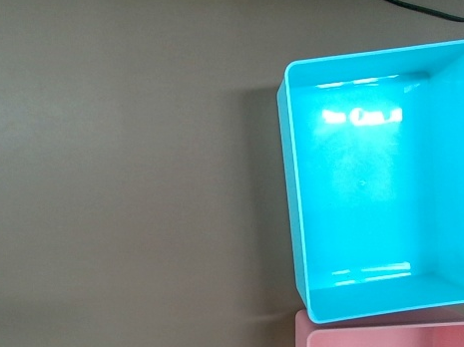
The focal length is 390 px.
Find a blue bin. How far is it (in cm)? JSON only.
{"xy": [386, 128], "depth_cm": 55.2}
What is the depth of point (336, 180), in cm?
56.0
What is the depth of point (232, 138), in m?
0.55
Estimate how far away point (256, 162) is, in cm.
55.4
